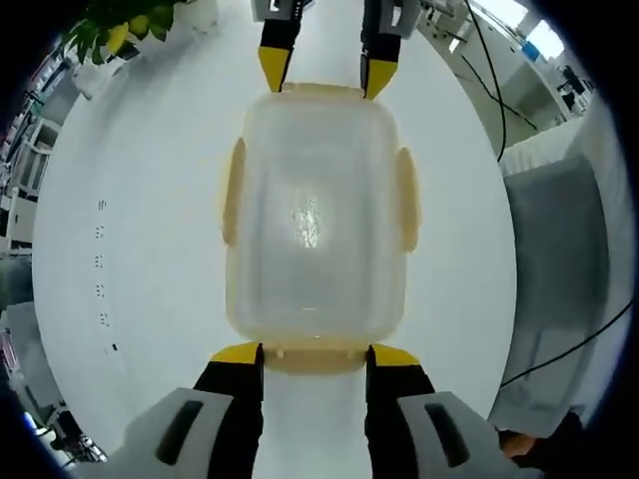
The distance separating the surface at [477, 244] and the surface at [390, 128] is roughly 17.3 centimeters.
Looking at the surface at [287, 238] and the surface at [390, 128], what sits nearer the lens is the surface at [287, 238].
Measured from the camera, the surface at [210, 309] is 18.5 centimeters away.
The camera is separated from the surface at [477, 244] by 19.9 centimeters.
Relative to the camera, the surface at [154, 308] sits at a depth of 18.1 centimeters.
The depth at the surface at [205, 304] is 18.5 centimeters.
The surface at [346, 390] is at a depth of 18.1 centimeters.
Taking depth into account, the surface at [346, 390] and the surface at [205, 304] are 16.9 centimeters apart.
